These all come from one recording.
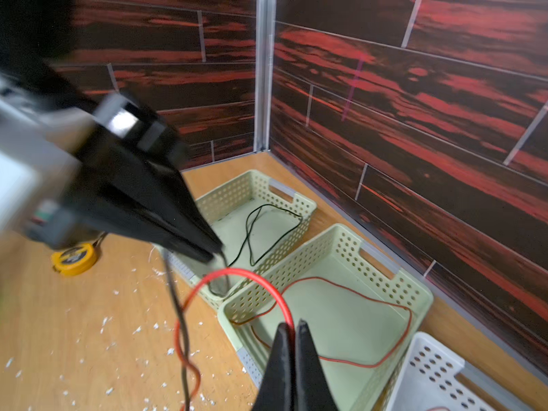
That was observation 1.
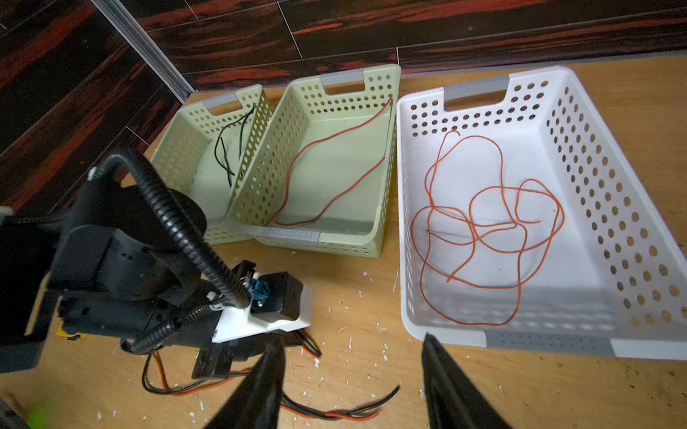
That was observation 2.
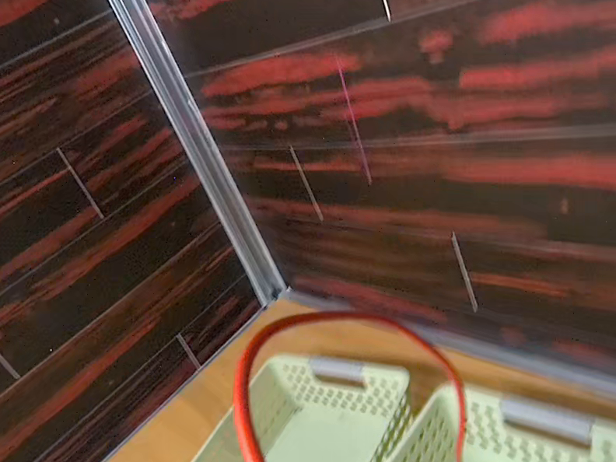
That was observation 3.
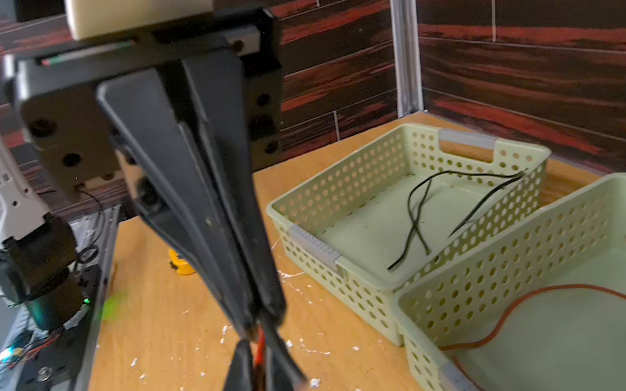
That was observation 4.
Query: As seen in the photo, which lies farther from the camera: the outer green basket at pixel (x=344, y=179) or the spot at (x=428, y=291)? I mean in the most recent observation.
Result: outer green basket at pixel (x=344, y=179)
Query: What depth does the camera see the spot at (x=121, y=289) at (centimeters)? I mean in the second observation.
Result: 16
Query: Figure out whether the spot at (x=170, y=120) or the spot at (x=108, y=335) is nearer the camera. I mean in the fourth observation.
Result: spot at (x=170, y=120)
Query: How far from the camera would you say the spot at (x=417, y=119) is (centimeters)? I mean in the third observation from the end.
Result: 36
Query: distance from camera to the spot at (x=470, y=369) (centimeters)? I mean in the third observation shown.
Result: 62
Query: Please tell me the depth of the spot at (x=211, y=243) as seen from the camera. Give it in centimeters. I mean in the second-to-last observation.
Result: 95
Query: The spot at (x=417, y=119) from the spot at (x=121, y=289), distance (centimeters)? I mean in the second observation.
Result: 37
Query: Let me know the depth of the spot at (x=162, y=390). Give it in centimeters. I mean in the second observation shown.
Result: 32
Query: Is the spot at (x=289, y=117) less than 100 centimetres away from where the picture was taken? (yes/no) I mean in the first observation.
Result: yes
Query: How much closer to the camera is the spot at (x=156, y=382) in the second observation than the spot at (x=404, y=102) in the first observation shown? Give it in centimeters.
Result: 10
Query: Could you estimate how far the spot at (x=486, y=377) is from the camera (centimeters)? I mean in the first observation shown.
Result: 28
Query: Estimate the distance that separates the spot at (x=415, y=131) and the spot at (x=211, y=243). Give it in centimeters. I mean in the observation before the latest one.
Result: 50
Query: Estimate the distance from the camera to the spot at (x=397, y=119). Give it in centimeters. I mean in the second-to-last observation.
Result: 56
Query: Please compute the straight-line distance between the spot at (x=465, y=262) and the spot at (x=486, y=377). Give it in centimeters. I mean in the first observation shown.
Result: 21
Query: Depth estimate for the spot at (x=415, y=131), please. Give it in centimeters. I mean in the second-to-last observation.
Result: 55
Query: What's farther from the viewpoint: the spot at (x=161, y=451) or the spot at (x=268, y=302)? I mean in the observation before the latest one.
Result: spot at (x=268, y=302)
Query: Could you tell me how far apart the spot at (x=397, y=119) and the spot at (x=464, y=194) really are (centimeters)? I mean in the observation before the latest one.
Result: 10
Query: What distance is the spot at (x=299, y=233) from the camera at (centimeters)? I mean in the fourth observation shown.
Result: 42
